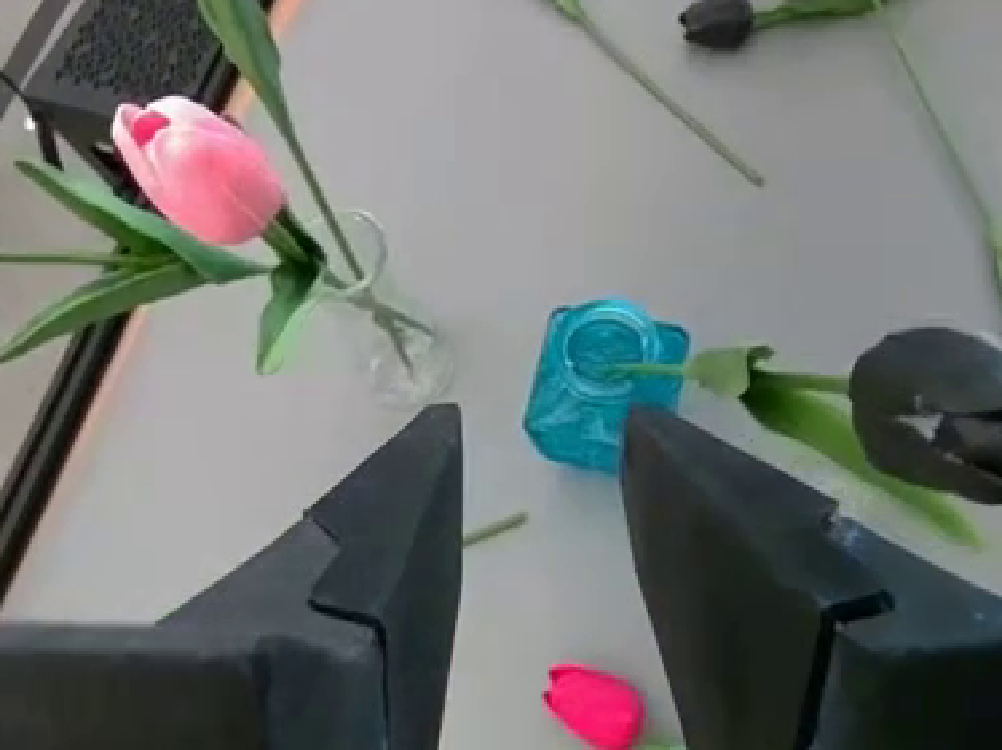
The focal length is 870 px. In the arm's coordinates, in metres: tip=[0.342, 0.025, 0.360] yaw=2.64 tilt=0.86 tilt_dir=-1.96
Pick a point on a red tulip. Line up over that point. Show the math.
Red tulip: at (596, 703)
Going straight down, the gripper lands at: (586, 699)
Gap right in the picture ≈ 0.005 m
Gap up in the picture ≈ -0.002 m
Picture right, in the arm's axes = (cos(yaw), sin(yaw)) = (cos(2.64), sin(2.64)) = (-0.877, 0.481)
Picture up, in the arm's axes = (-sin(yaw), cos(yaw)) = (-0.481, -0.877)
Move = gap right * picture right + gap up * picture up = 0.005 * (-0.877, 0.481) + (-0.002) * (-0.481, -0.877) = (-0.003, 0.004) m
Target = tip + move = (0.342, 0.025) + (-0.003, 0.004) = (0.339, 0.029) m
Length of the move = sqrt((-0.003)^2 + 0.004^2) = 0.005 m
Lined up already (within 0.02 m)? 0.005 < 0.02, so yes
